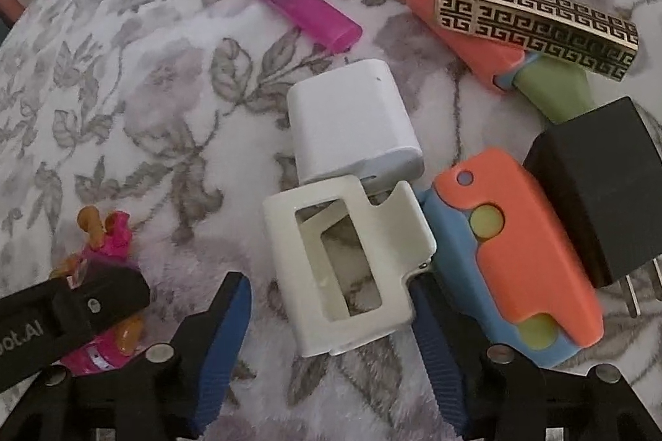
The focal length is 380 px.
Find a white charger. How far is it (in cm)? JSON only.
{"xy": [349, 127], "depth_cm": 12.6}
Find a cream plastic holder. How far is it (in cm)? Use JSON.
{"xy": [349, 257], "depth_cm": 13.4}
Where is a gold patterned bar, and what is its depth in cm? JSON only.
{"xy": [535, 23], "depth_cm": 11.1}
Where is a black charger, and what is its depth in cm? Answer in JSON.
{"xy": [604, 190], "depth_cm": 9.0}
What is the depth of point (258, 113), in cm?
17.4
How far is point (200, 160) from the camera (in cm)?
17.3
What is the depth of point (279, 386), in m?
0.122
